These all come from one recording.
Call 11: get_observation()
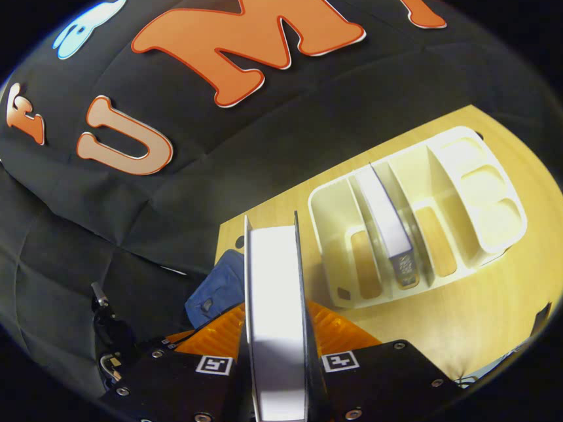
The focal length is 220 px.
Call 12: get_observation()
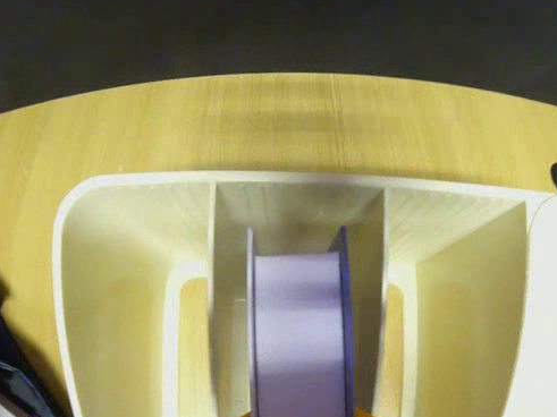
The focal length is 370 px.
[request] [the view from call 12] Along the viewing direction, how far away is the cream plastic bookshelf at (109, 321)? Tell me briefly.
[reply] Estimated at 21.9 cm.
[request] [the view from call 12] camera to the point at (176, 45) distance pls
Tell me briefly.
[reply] 34.4 cm or so.
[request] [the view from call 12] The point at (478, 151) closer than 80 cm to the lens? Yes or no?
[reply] Yes
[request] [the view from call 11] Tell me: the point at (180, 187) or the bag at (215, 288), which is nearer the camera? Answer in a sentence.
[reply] The bag at (215, 288) is nearer.
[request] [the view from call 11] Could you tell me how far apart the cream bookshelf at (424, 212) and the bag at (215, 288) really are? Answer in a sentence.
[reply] My estimate is 57.9 cm.
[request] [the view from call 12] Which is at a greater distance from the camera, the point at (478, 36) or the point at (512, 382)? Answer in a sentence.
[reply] The point at (478, 36) is further.
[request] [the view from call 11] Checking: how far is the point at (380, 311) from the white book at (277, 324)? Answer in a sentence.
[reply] I get 35.4 cm.
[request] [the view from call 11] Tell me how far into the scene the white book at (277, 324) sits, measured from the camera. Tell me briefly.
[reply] Somewhere near 11.3 cm.
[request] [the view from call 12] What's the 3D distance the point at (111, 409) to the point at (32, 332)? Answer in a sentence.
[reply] The distance is about 19.2 cm.
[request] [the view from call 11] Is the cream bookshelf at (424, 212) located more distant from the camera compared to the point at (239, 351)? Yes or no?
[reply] Yes
